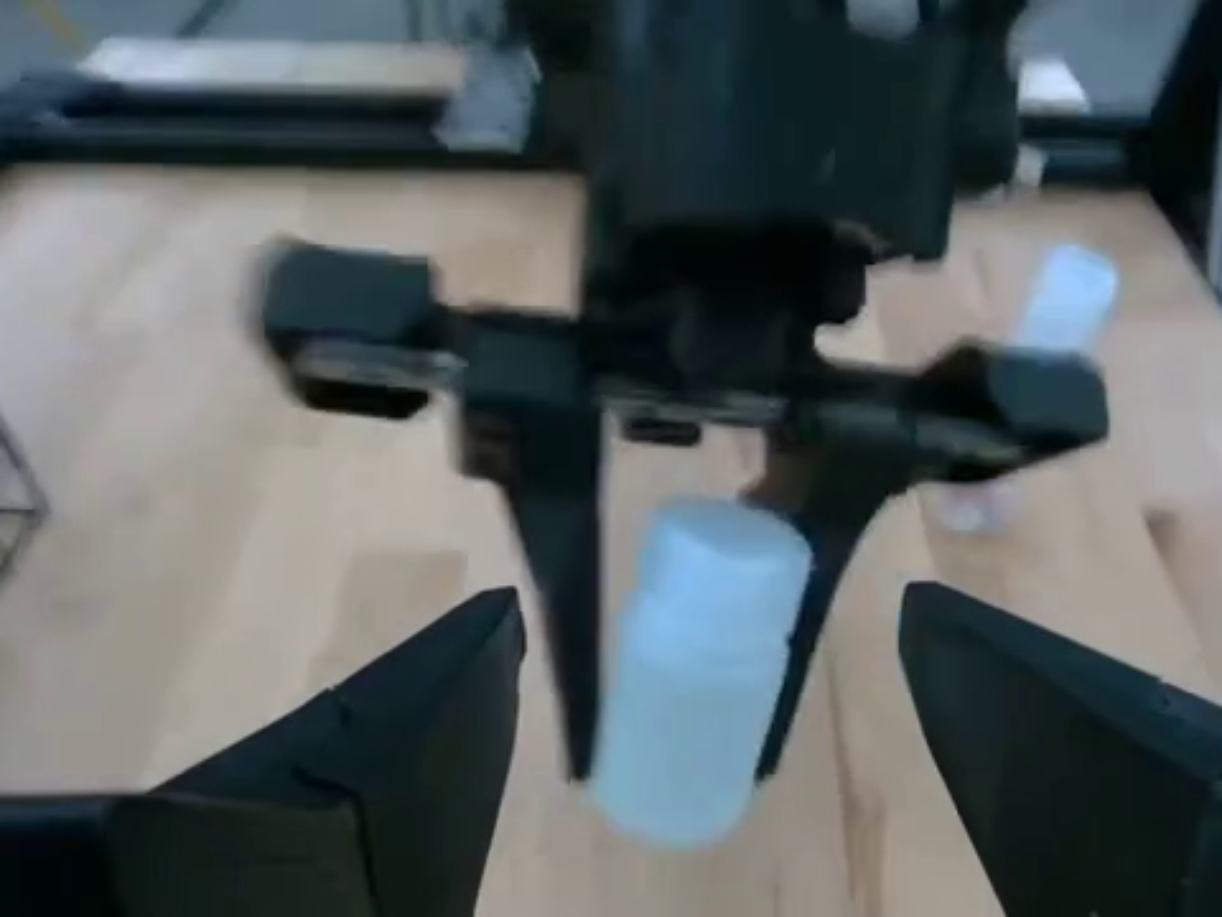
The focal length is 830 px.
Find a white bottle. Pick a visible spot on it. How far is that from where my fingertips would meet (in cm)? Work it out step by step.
Where the fingertips would meet: at (714, 611), depth ≈ 11.0 cm
White bottle: at (691, 661), depth ≈ 14.5 cm
Forward = object depth - fingertip depth = 14.5 - 11.0 = 3.5 cm
Right of the fingertips ≈ -0.1 cm
Down from the fingertips ≈ 1.5 cm
Distance = √(forward² + right² + down²) = √(3.5² + (-0.1)² + 1.5²) = 3.8 cm
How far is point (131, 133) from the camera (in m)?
0.52
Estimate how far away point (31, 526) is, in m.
0.34
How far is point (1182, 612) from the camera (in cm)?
31.8
